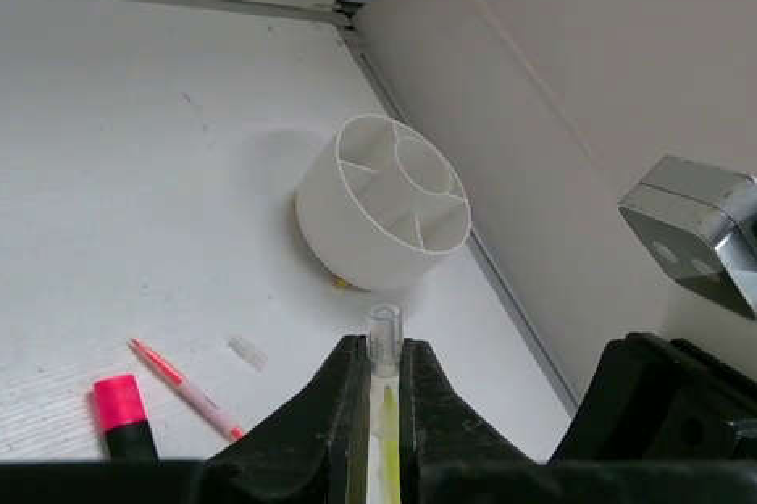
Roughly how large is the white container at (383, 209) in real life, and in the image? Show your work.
Actual size: about 14.6 cm
Edges: (324, 263), (436, 151)
Size in pixels = sqrt((436 - 324)^2 + (263 - 151)^2) = 158 px
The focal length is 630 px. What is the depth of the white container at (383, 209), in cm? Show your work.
Distance from the camera = focal length * actual size / size in pixels = 630 * 14.6 / 158 = 58.2 cm
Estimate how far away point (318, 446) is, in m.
0.083
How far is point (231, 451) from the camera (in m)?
0.083
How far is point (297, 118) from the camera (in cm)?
66.3
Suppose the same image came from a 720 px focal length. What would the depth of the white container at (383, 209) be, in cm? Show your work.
Distance from the camera = focal length * actual size / size in pixels = 720 * 14.6 / 158 = 66.5 cm
